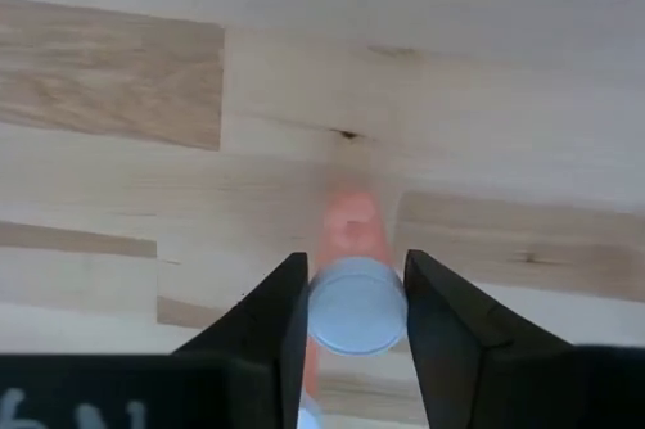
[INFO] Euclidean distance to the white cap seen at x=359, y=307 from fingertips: 1.5 centimetres
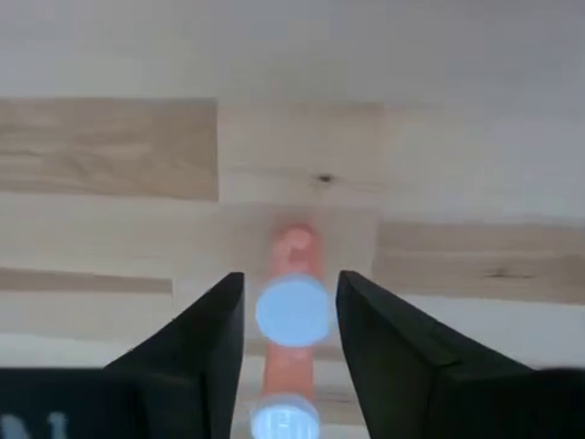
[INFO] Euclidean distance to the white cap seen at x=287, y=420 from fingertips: 6.7 centimetres
